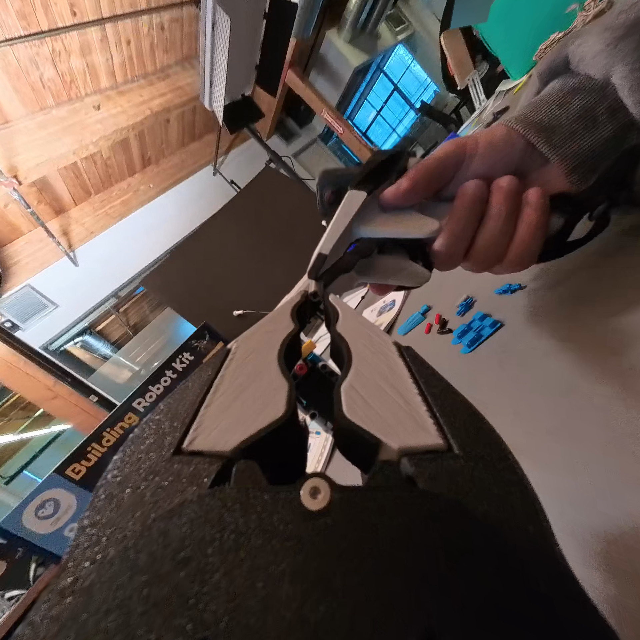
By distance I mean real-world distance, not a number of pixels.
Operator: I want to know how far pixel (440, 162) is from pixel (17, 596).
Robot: 104.0 inches
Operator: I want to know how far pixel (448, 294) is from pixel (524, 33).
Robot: 50.7 inches
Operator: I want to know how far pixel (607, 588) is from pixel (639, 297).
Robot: 5.8 inches
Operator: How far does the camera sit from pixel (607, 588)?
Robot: 3.8 inches
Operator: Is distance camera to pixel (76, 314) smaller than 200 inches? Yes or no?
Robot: yes
